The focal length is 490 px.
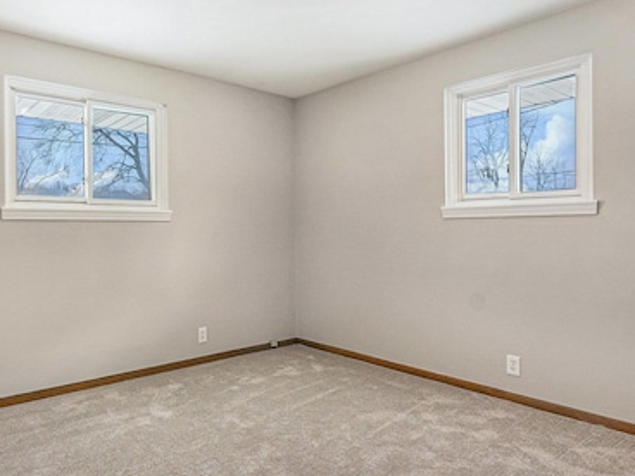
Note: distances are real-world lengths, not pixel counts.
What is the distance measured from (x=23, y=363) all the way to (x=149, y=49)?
234cm

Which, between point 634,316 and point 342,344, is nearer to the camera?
point 634,316

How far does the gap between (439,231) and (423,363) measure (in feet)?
3.31

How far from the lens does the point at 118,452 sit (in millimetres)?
2364

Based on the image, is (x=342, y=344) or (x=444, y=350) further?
(x=342, y=344)

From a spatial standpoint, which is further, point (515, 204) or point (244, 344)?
point (244, 344)

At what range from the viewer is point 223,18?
116 inches

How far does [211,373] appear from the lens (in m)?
3.77

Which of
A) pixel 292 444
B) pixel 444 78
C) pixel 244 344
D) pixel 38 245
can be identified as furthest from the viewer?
pixel 244 344

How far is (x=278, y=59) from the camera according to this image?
3707 millimetres

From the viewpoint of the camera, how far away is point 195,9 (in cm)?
279

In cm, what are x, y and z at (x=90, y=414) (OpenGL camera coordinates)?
(-139, -108, -282)

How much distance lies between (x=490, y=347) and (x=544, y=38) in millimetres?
2007

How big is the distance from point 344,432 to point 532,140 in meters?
2.22

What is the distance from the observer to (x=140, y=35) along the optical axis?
3115mm

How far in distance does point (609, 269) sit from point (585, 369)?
0.60 meters

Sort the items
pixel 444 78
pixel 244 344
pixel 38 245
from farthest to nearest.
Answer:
pixel 244 344 > pixel 444 78 > pixel 38 245

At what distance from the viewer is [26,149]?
10.1 feet

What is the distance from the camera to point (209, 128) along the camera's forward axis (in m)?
4.11

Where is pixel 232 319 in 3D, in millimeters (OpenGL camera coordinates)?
(-783, -735, -4303)

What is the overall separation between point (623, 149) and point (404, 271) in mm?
1630

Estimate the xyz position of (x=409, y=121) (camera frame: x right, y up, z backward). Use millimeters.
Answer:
(691, 907, -3917)

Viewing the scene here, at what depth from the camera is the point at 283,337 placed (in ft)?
15.6
